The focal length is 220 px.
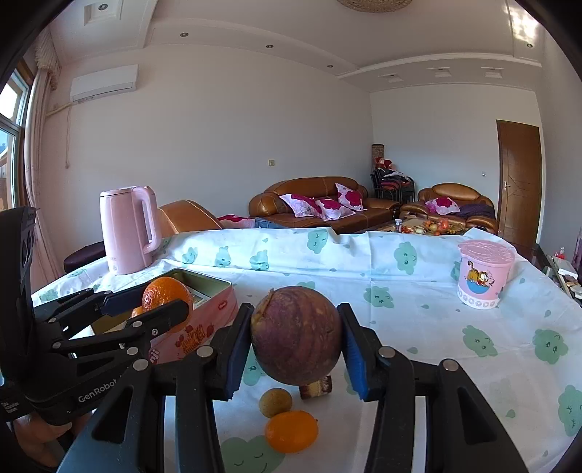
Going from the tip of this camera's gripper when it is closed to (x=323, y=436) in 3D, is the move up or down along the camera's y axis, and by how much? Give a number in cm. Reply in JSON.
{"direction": "down", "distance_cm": 11.1}

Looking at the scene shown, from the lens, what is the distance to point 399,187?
3.376 meters

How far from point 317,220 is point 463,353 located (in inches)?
84.50

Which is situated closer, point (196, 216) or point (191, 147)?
point (196, 216)

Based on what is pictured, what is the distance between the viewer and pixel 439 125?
9.517 feet

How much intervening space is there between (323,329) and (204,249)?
0.470 metres

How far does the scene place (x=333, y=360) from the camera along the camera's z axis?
0.291 ft

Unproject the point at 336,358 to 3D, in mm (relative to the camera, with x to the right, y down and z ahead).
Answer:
(19, 49, 91)

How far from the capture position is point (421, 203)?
2.960 m

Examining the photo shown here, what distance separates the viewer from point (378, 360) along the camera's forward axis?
0.227 ft

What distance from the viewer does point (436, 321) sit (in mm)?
245

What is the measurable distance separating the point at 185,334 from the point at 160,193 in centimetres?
228.5

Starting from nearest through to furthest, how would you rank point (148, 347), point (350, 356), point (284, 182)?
point (350, 356), point (148, 347), point (284, 182)

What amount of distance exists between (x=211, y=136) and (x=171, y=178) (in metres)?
0.669

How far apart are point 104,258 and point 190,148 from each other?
2.031m

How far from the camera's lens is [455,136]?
8.988 ft

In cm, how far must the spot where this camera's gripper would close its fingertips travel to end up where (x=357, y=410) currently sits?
11.7

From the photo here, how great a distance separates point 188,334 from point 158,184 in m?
2.292

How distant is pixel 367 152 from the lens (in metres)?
3.962

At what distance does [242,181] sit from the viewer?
8.416 feet

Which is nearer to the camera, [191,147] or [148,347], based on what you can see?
[148,347]

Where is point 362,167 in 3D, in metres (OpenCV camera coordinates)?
(1.301, -1.589, 3.910)

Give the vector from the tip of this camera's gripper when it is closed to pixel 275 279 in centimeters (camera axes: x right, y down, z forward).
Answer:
(-3.5, 1.6, 27.5)

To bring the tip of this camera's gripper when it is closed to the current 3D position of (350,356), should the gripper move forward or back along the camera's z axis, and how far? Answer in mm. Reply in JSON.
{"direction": "back", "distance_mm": 45}

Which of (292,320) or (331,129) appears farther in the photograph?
(331,129)

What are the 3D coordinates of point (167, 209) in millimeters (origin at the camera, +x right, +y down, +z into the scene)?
(-828, -272, 1277)

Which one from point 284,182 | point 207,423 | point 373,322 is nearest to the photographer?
point 207,423
